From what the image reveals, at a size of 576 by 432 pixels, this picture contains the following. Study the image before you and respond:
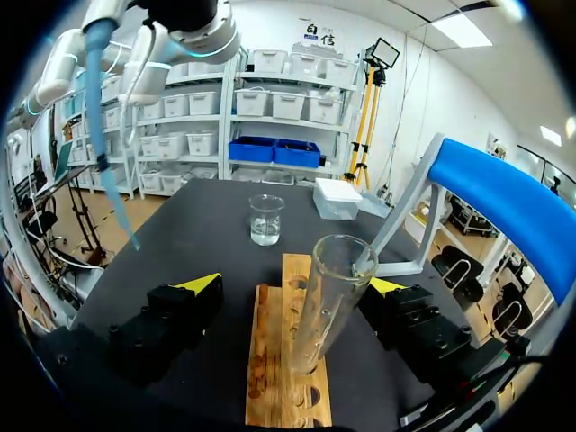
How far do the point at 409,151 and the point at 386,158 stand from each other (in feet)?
1.328

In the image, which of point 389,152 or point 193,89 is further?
point 389,152

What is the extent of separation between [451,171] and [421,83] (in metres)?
2.792

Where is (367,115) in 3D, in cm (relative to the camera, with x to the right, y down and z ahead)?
(89.9, -112.5, 192.6)

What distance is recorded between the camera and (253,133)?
6.871ft

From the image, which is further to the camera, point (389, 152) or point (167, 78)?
point (389, 152)

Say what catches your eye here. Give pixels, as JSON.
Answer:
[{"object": "test tube", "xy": [326, 301]}]

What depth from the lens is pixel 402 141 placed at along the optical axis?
2132 millimetres

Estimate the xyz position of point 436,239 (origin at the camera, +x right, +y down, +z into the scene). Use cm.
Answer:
(181.1, 36.8, 186.1)

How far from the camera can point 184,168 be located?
74.57 inches

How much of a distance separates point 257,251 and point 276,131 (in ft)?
6.613

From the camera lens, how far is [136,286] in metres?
0.215

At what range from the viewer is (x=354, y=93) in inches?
62.40

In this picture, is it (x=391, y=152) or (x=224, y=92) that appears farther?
(x=391, y=152)

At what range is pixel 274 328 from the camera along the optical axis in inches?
7.72

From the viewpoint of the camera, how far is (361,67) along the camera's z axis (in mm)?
1292

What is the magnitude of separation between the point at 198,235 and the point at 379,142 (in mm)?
2394

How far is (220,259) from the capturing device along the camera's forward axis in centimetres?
31.6
